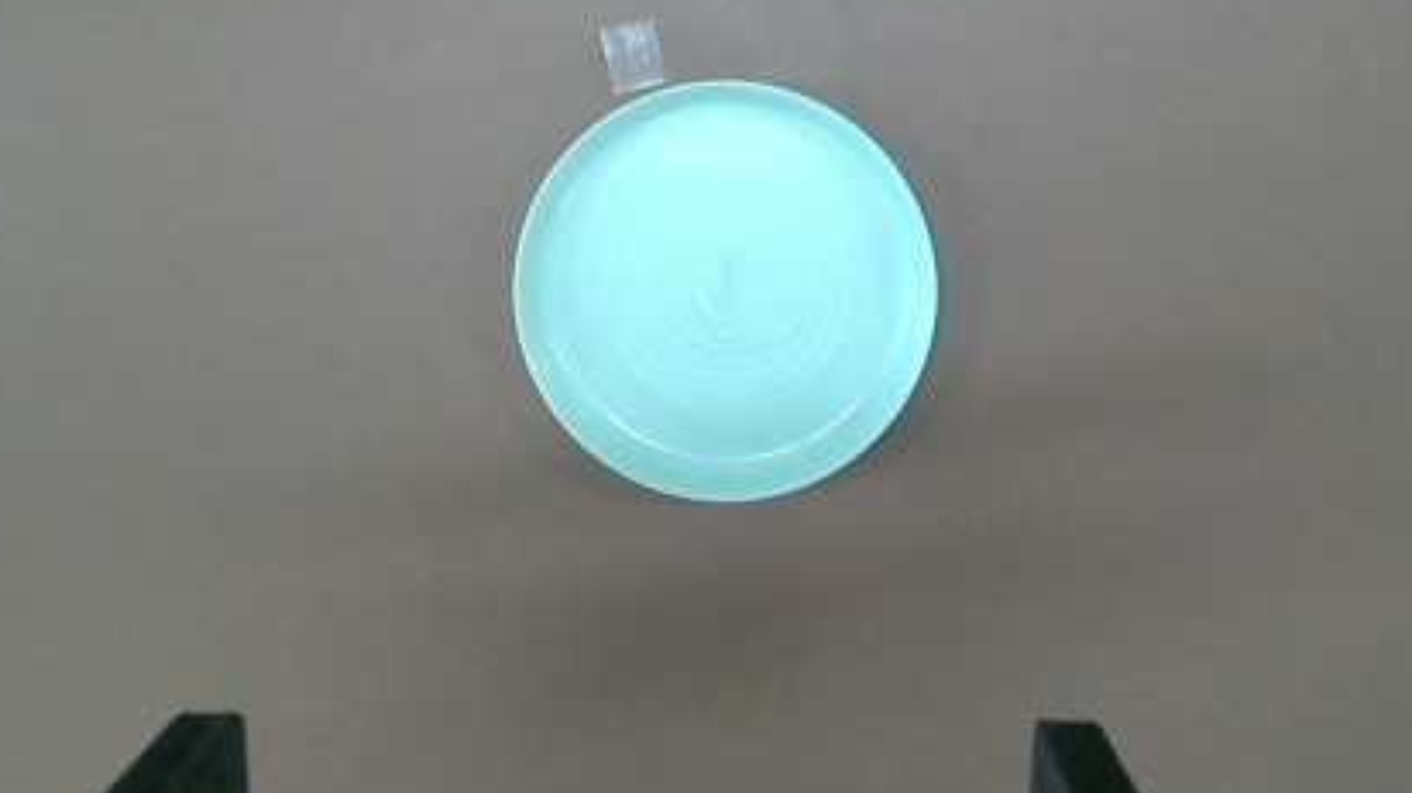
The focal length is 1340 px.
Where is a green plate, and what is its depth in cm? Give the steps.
Location: (723, 276)
Edges: (517, 291), (936, 291)
Apparent size = 936 - 517 = 419 px
Real size ≈ 18.5 cm
Depth = focal length × real size / apparent size = 1340 × 18.5 / 419 = 59.2 cm
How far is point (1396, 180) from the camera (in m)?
0.587
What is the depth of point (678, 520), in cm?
60.2
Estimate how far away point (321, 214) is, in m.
0.597
